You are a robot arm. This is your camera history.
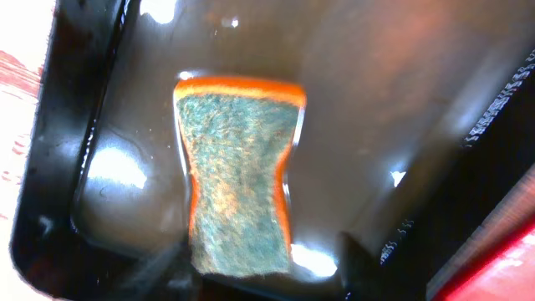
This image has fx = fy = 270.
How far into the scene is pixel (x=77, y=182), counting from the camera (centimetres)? 14.0
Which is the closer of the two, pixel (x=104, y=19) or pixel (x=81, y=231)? pixel (x=104, y=19)
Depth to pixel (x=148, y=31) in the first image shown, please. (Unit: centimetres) 11.8
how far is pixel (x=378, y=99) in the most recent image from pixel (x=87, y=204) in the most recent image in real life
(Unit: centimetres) 16.3
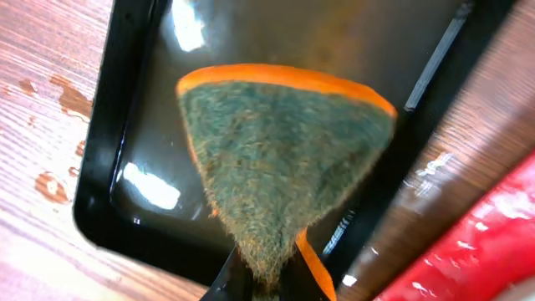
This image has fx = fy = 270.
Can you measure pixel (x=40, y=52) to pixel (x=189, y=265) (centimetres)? 18.9
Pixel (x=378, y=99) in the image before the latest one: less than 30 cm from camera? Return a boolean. true
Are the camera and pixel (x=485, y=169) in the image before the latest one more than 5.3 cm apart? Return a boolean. true
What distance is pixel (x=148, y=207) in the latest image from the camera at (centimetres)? 21.6
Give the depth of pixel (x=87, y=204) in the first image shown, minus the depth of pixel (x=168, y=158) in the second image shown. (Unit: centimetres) -5.6
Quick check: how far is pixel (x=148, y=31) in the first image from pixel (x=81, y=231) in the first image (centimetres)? 11.4
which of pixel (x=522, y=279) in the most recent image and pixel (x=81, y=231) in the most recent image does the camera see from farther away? pixel (x=522, y=279) in the most recent image
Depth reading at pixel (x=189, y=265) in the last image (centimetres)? 20.3
